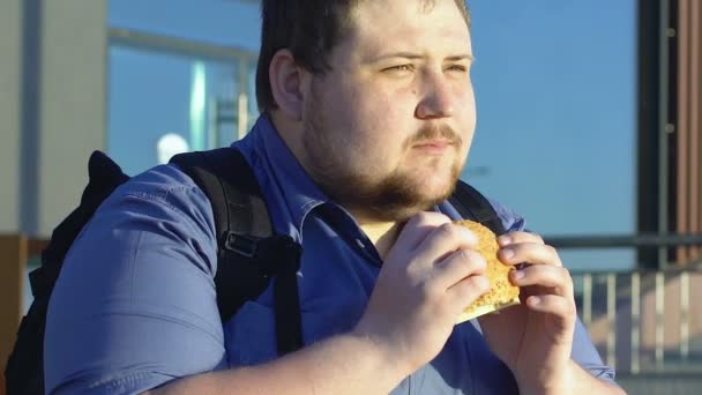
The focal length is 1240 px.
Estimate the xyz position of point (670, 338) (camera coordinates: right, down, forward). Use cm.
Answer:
(167, 74, 647)

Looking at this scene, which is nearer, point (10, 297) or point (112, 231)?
point (112, 231)

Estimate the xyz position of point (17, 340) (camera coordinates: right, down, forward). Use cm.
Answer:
(-54, 23, 202)

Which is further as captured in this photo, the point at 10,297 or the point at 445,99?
the point at 10,297

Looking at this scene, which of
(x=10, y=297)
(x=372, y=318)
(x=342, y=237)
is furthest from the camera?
(x=10, y=297)

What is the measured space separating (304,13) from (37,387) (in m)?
0.78

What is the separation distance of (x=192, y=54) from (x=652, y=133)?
3.44m

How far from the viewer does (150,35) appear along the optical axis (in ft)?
22.7

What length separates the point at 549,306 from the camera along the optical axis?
1984 millimetres

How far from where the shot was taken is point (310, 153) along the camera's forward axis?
217 cm

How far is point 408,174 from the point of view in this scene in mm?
2051

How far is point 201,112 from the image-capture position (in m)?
7.08

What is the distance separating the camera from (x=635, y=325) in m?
6.52

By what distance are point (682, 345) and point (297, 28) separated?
4695 mm

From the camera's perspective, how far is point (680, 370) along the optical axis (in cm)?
631

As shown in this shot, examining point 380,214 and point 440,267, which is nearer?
point 440,267

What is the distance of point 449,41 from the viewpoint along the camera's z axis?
2086 mm

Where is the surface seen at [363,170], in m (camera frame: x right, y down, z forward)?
(0.02, -0.05, 2.08)

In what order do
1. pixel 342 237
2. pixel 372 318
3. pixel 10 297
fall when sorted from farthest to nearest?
pixel 10 297 → pixel 342 237 → pixel 372 318

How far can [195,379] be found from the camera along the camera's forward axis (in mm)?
1700

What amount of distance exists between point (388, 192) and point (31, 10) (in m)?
4.87

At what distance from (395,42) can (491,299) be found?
1.50 ft

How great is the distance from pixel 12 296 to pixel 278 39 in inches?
141
